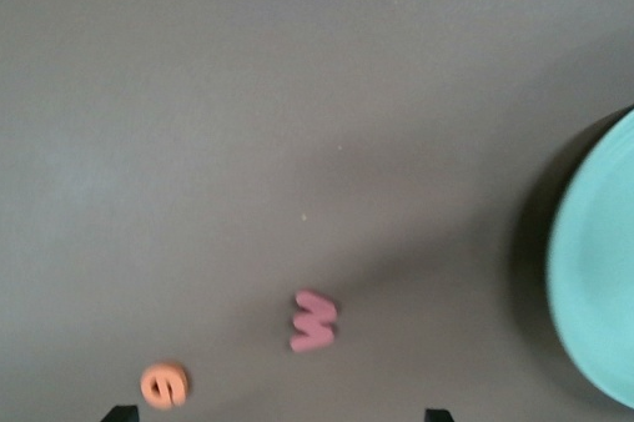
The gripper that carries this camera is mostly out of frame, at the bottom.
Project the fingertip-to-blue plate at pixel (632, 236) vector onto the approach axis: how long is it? Roughly 117 mm
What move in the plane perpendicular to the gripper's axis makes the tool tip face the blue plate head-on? Right: 193 mm, then up: 51 mm
